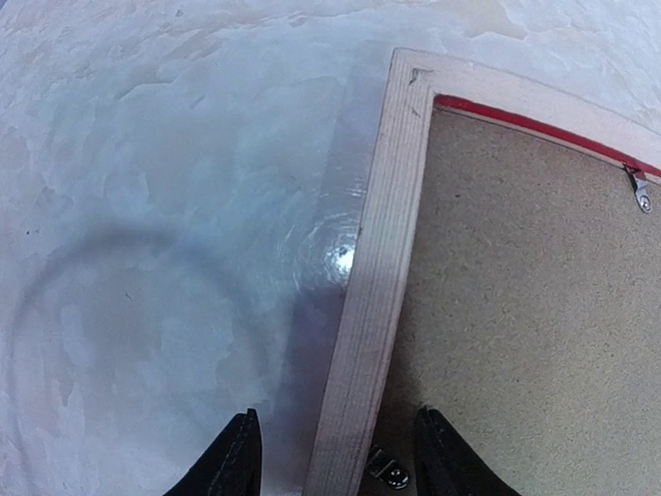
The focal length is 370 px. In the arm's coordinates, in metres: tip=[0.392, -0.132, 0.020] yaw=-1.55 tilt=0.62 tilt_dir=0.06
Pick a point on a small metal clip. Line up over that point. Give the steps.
Small metal clip: pixel (384, 467)
Spot straight below the gripper: (336, 418)
Offset right in the image ≈ 0.016 m
Offset up in the image ≈ -0.019 m
Image right, in the arm's axes = (cos(yaw), sin(yaw)) = (cos(-1.55), sin(-1.55)) = (0.021, -1.000)
Image up, in the arm's axes = (-sin(yaw), cos(yaw)) = (1.000, 0.021)
Move = offset right · image right + offset up · image up = 0.016 · (0.021, -1.000) + (-0.019) · (1.000, 0.021) = (-0.019, -0.016) m
Goal = tip + move = (0.392, -0.132) + (-0.019, -0.016) = (0.373, -0.148) m
Distance to move = √((-0.019)² + (-0.016)²) = 0.025 m
Already lined up (within 0.02 m)? 0.025 ≥ 0.02, so no
